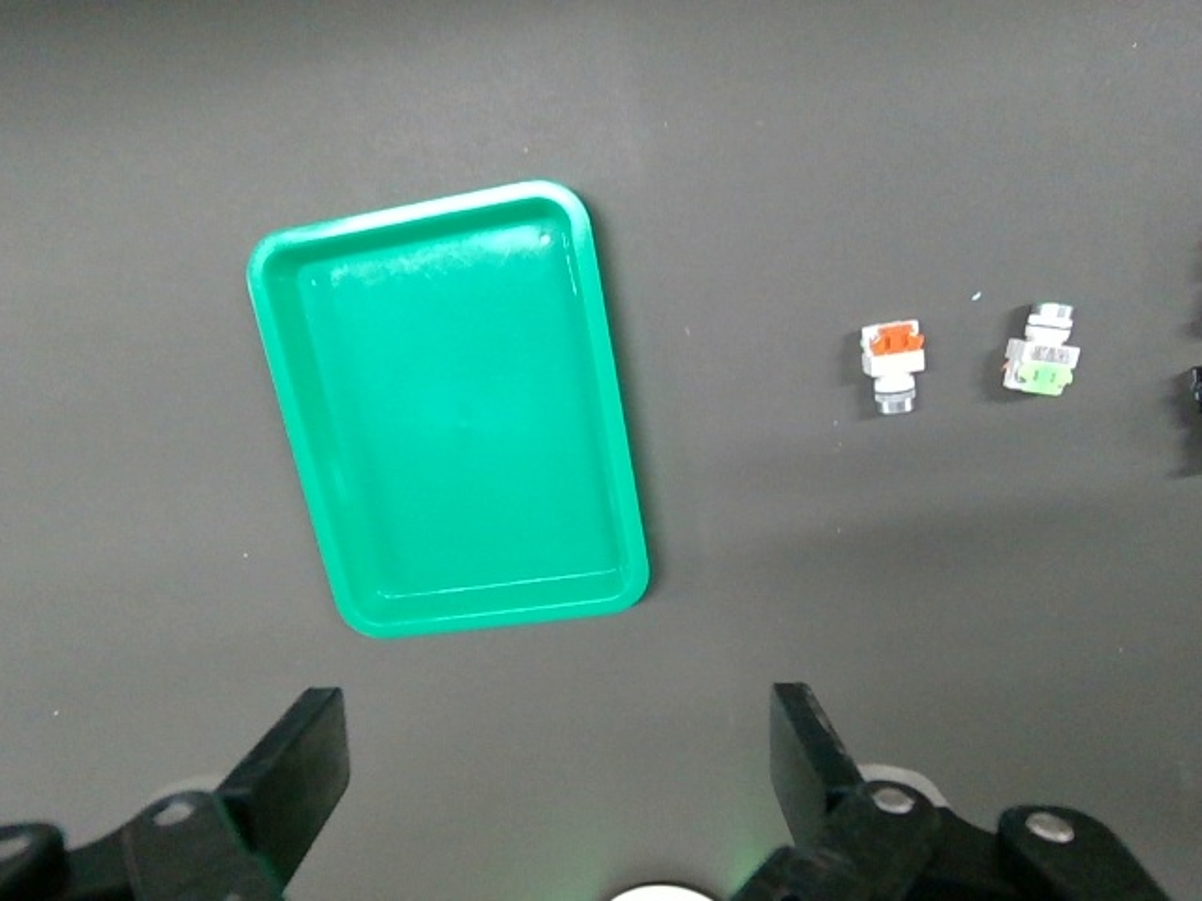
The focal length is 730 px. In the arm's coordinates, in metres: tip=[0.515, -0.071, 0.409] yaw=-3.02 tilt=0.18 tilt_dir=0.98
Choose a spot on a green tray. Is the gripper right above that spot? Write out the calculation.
Green tray: at (436, 333)
Where the gripper would land: (656, 419)
Offset right in the image: about -0.169 m
Offset up in the image: about 0.069 m
Image right, in the arm's axes = (cos(yaw), sin(yaw)) = (cos(-3.02), sin(-3.02)) = (-0.993, -0.121)
Image up, in the arm's axes = (-sin(yaw), cos(yaw)) = (0.121, -0.993)
Move = offset right * image right + offset up * image up = -0.169 * (-0.993, -0.121) + 0.069 * (0.121, -0.993) = (0.176, -0.048) m
Target = tip + move = (0.515, -0.071) + (0.176, -0.048) = (0.691, -0.119) m
Distance to move = sqrt(0.176^2 + (-0.048)^2) = 0.182 m
Lined up (within 0.02 m)? 0.182 >= 0.02, so no
